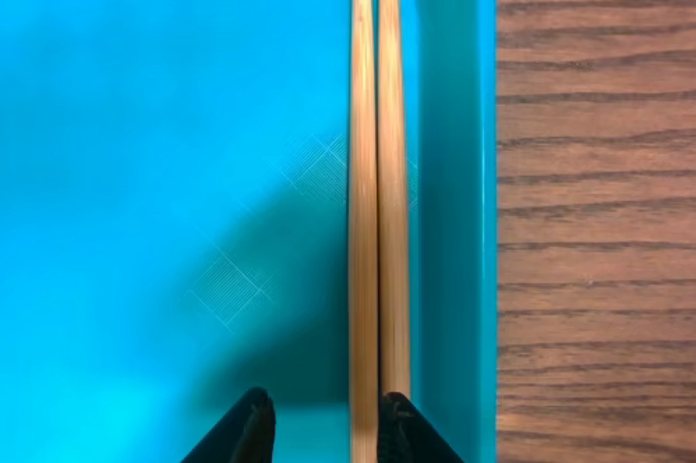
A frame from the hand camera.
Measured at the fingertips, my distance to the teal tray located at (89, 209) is three inches.
